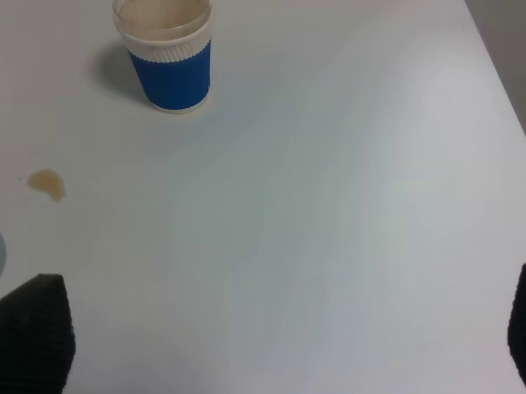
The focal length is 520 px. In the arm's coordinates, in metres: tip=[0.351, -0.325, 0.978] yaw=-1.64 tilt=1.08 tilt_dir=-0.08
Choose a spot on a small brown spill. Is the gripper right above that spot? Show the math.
Small brown spill: pixel (46, 184)
Where the gripper would land: below the image
Offset right in the image: about -0.178 m
Offset up in the image: about 0.212 m
Image right, in the arm's axes = (cos(yaw), sin(yaw)) = (cos(-1.64), sin(-1.64)) = (-0.069, -0.998)
Image up, in the arm's axes = (-sin(yaw), cos(yaw)) = (0.998, -0.069)
Move = offset right * image right + offset up * image up = -0.178 * (-0.069, -0.998) + 0.212 * (0.998, -0.069) = (0.224, 0.163) m
New position = tip + move = (0.351, -0.325) + (0.224, 0.163) = (0.575, -0.162) m
Length of the move = sqrt(0.224^2 + 0.163^2) = 0.277 m
Lined up (within 0.02 m)? 0.277 >= 0.02, so no
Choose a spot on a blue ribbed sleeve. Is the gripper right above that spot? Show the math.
Blue ribbed sleeve: pixel (174, 82)
Where the gripper would land: below the image
Offset right in the image: about -0.083 m
Offset up in the image: about 0.289 m
Image right, in the arm's axes = (cos(yaw), sin(yaw)) = (cos(-1.64), sin(-1.64)) = (-0.069, -0.998)
Image up, in the arm's axes = (-sin(yaw), cos(yaw)) = (0.998, -0.069)
Move = offset right * image right + offset up * image up = -0.083 * (-0.069, -0.998) + 0.289 * (0.998, -0.069) = (0.294, 0.063) m
New position = tip + move = (0.351, -0.325) + (0.294, 0.063) = (0.645, -0.262) m
Length of the move = sqrt(0.294^2 + 0.063^2) = 0.301 m
Lined up (within 0.02 m)? 0.301 >= 0.02, so no
